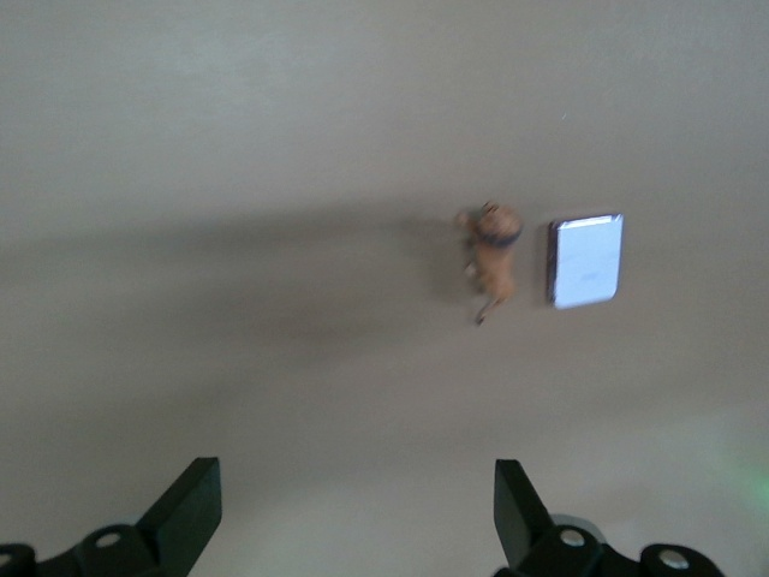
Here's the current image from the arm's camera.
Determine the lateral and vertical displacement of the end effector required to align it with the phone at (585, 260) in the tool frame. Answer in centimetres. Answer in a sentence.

The alignment correction needed for the phone at (585, 260) in gripper coordinates is 20.7 cm right and 6.9 cm up.

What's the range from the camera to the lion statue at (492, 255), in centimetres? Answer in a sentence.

The lion statue at (492, 255) is at a depth of 40.6 cm.

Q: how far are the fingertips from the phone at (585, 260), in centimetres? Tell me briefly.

Distance from the fingertips to the phone at (585, 260): 37.6 cm.

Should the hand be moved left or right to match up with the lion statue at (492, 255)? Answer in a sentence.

Measured against the claw, the lion statue at (492, 255) lies right.

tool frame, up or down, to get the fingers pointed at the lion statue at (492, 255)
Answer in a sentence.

For pointing at the lion statue at (492, 255), the required vertical shift in the gripper frame is up.

